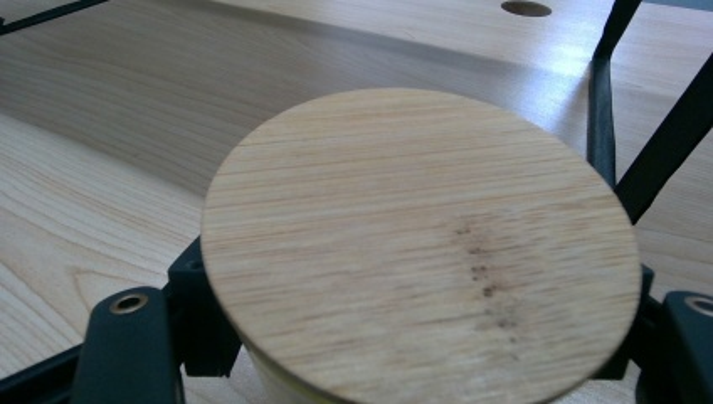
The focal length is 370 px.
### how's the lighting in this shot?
it's fairly dim and soft, with a bright glare on the surface near the top right.

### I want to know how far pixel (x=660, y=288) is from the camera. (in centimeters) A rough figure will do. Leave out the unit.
14

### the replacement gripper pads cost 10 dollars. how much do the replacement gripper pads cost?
10 dollars

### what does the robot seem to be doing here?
it looks like the gripper is holding or about to grip something with a round wooden top.

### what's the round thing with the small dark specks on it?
it looks like a round wooden lid with visible grain.

